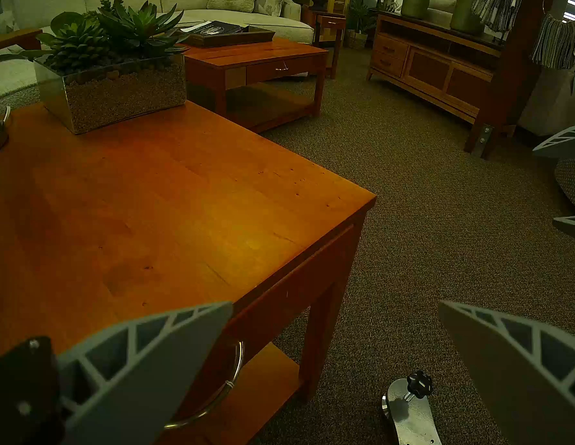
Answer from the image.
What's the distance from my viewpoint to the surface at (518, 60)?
The camera's distance to the surface at (518, 60) comes out to 5.2 ft.

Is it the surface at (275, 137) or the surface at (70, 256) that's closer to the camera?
For the surface at (275, 137) versus the surface at (70, 256), closer to the camera is the surface at (70, 256).

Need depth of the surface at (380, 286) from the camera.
The distance between the lens and the surface at (380, 286) is 3.5 ft.

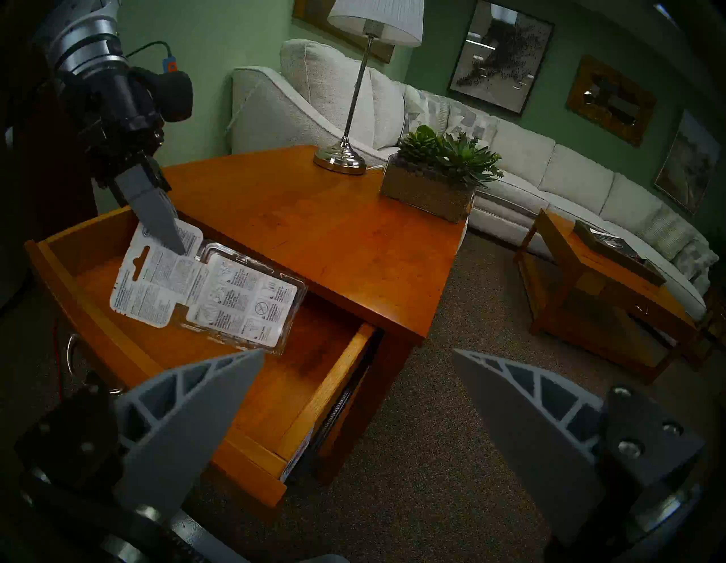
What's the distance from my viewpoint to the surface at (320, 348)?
The camera's distance to the surface at (320, 348) comes out to 1.2 ft.

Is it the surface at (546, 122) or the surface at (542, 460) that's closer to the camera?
For the surface at (546, 122) versus the surface at (542, 460), closer to the camera is the surface at (542, 460).

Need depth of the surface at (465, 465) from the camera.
The distance between the lens and the surface at (465, 465) is 2.5 ft.

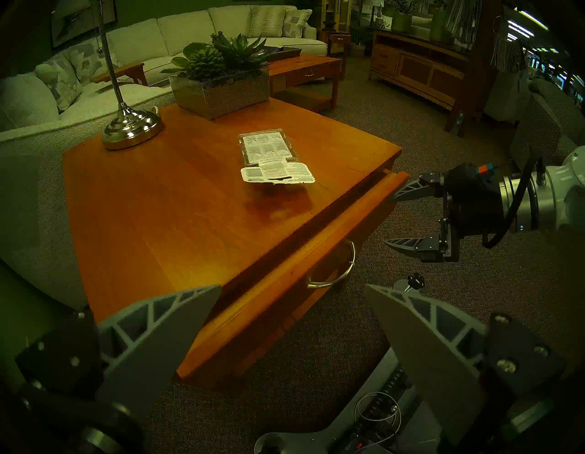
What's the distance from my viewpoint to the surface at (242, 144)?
The camera's distance to the surface at (242, 144) comes out to 1.2 ft.

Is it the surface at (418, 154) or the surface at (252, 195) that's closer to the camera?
For the surface at (418, 154) versus the surface at (252, 195), closer to the camera is the surface at (252, 195).

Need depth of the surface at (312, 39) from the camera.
The distance between the lens and the surface at (312, 39) is 7.7 ft.

